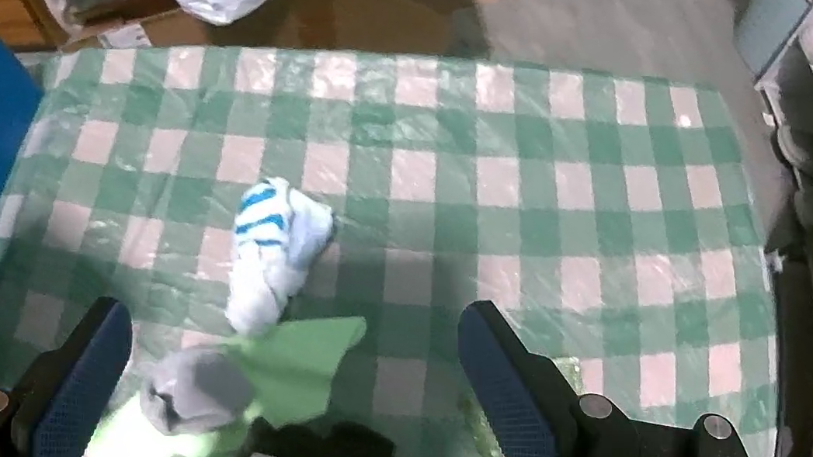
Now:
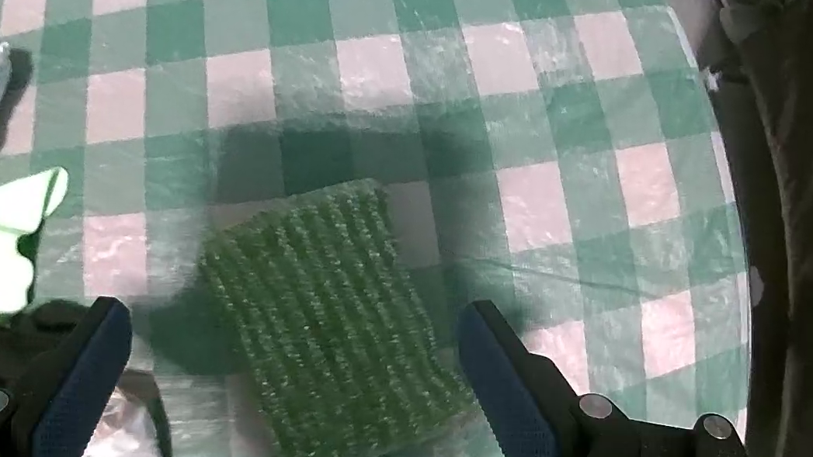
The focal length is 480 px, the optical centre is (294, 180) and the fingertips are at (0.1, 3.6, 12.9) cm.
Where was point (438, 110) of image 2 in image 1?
[614, 313]
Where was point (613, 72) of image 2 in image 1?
[718, 293]
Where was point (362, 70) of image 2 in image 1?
[574, 281]
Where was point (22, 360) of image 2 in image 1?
out of view
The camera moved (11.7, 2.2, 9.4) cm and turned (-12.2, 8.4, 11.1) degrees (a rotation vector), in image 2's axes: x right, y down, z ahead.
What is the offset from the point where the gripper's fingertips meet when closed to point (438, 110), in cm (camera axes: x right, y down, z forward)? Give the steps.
Match in image 1: (614, 313)
Lens distortion: too large to triangulate
Depth by eye ≈ 20.2 cm
Right of the camera ≈ 6.3 cm
Down from the camera ≈ -3.1 cm
From the fingertips = (right, down, depth) - fingertips = (6.3, -3.1, 20.2) - (0.1, 3.6, 12.9) = (6.2, -6.7, 7.3) cm
If I closed now, would that point be between the fingertips? no
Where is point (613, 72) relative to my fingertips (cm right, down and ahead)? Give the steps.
Match in image 1: (718, 293)
Lens distortion: too large to triangulate
Depth by eye ≈ 18.9 cm
Right of the camera ≈ 15.4 cm
Down from the camera ≈ -5.2 cm
From the fingertips = (right, down, depth) - fingertips = (15.4, -5.2, 18.9) - (0.1, 3.6, 12.9) = (15.3, -8.8, 6.0) cm
If I closed now, would that point be between the fingertips? no
